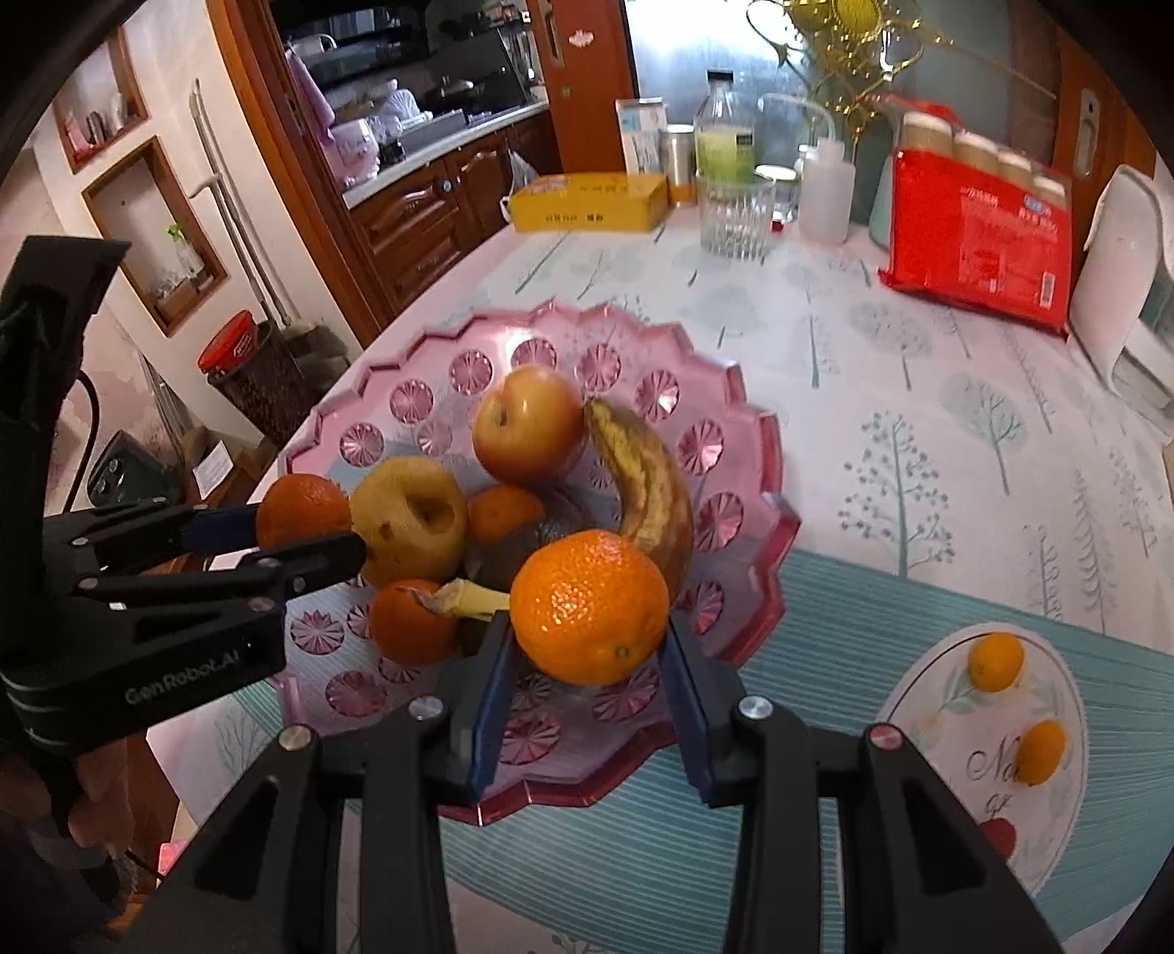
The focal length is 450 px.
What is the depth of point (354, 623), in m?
0.206
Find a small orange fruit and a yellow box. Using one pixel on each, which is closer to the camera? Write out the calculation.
Small orange fruit: pixel (588, 601), depth ≈ 10.0 cm
Yellow box: pixel (580, 200), depth ≈ 43.2 cm
Comparison: 10.0 < 43.2
Closer to the camera: small orange fruit
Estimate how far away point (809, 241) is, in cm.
40.5
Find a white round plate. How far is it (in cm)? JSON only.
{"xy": [935, 710], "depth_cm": 16.1}
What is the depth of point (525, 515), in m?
0.217
